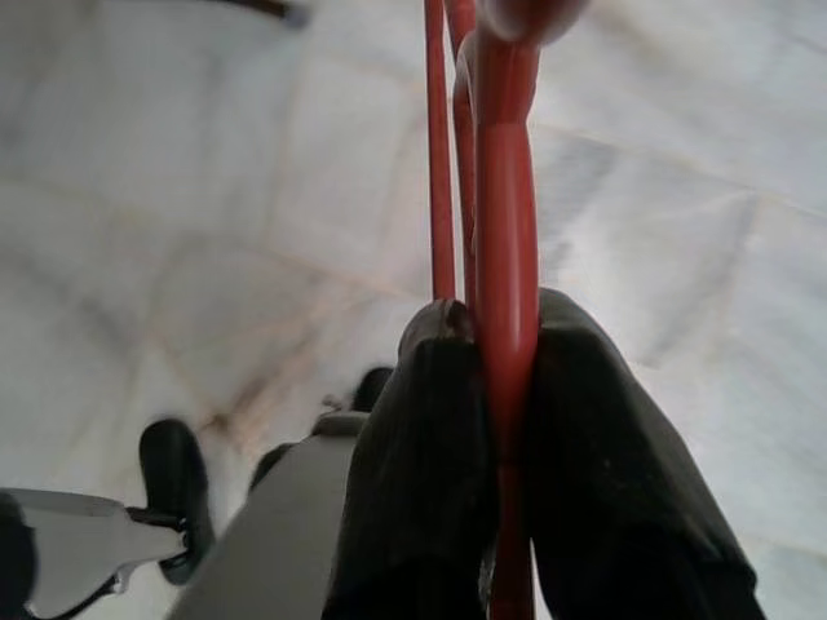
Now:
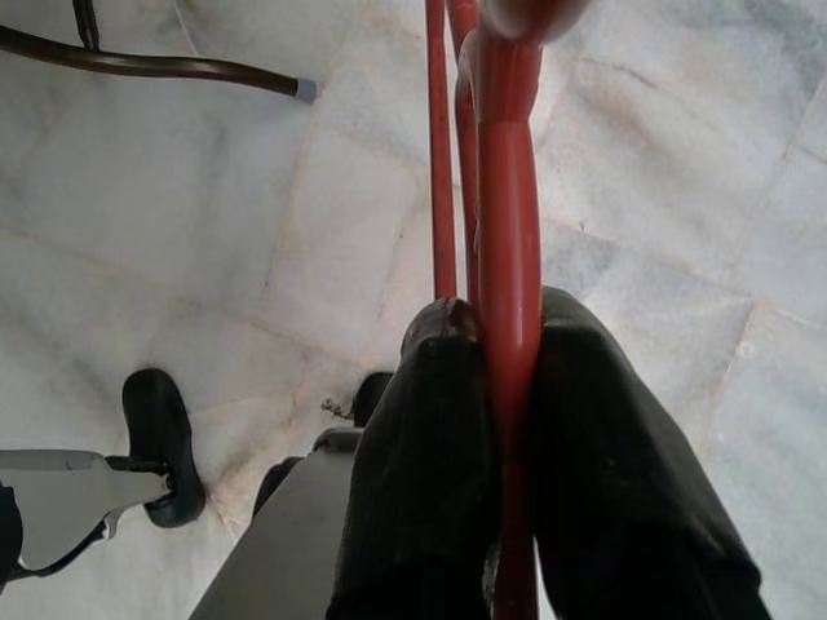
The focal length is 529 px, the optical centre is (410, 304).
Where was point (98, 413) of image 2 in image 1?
[110, 353]
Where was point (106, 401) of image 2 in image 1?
[117, 339]
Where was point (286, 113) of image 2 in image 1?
[277, 37]
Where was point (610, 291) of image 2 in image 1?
[613, 194]
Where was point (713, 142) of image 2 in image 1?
[706, 38]
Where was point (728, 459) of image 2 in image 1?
[743, 353]
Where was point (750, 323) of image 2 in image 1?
[755, 216]
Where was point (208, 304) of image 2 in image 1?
[212, 235]
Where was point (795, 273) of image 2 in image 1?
[797, 162]
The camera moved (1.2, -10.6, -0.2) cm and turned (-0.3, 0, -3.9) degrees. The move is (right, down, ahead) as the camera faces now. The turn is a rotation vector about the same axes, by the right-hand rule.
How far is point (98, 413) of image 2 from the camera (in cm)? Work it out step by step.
Match in image 1: (110, 353)
Lens distortion: small
Without the rotation = (110, 353) rotated by (0.3, 0, 3.9) degrees = (108, 330)
Shift in y = 330 - 413 = -83 px
Pixels from centre = 330 - 304 = 26 px
Depth = (focal length * move down - pixels from centre * move ahead) / shift = (529 * (-10.6) - 26 * (-0.2)) / (-83) = (-5607.4 - (-5.2)) / (-83) = -5602.2 / (-83) = 67.5 cm
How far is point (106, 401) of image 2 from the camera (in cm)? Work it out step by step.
Match in image 1: (117, 339)
Lens distortion: small
Without the rotation = (117, 339) rotated by (0.3, 0, 3.9) degrees = (115, 316)
Shift in y = 316 - 401 = -85 px
Pixels from centre = 316 - 304 = 12 px
Depth = (focal length * move down - pixels from centre * move ahead) / shift = (529 * (-10.6) - 12 * (-0.2)) / (-85) = (-5607.4 - (-2.4)) / (-85) = -5605 / (-85) = 65.9 cm
